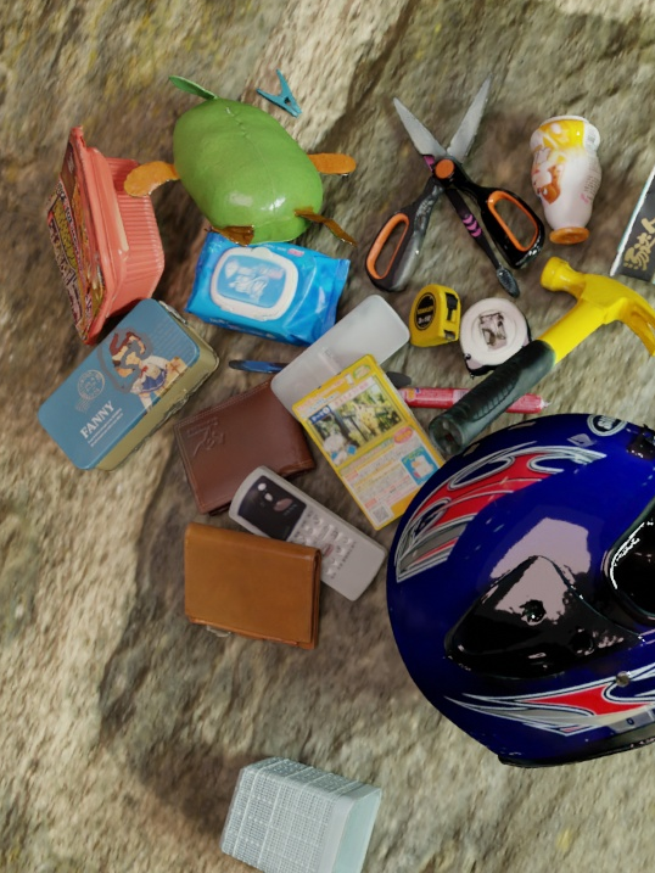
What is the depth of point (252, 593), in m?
1.02
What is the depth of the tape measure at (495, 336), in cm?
102.1
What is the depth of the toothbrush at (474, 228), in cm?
105.1
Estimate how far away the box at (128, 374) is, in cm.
109.6
